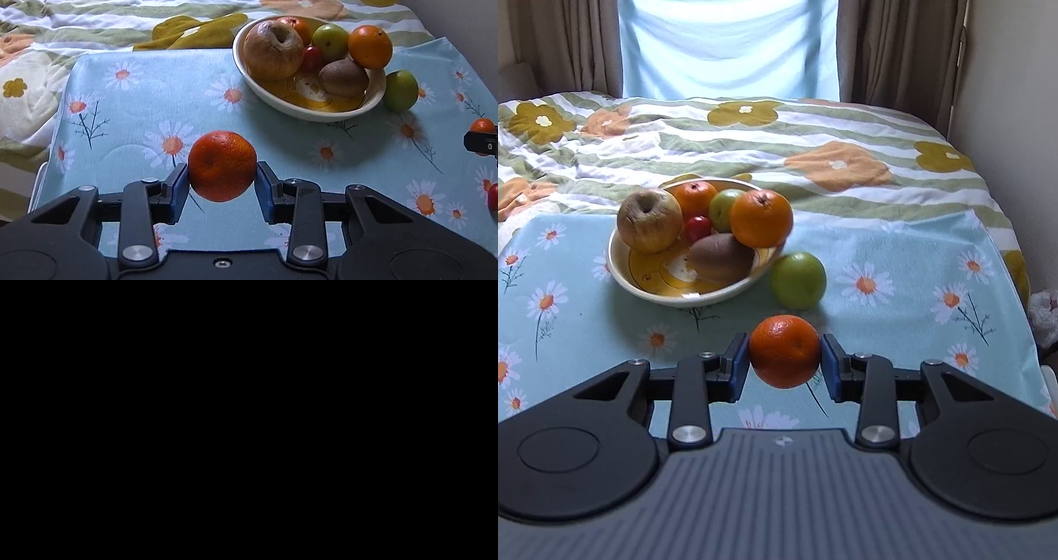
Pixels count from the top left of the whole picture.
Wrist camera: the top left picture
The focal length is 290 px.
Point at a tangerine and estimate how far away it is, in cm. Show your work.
Position in the image: (221, 165)
Opposite edges: (222, 130), (222, 202)
Size in pixels = 202 - 130 = 72 px
True size ≈ 3.7 cm
Depth = focal length * true size / size in pixels = 290 * 3.7 / 72 = 14.9 cm
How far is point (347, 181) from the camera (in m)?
0.269
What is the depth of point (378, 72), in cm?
33.6
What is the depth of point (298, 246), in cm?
6.3
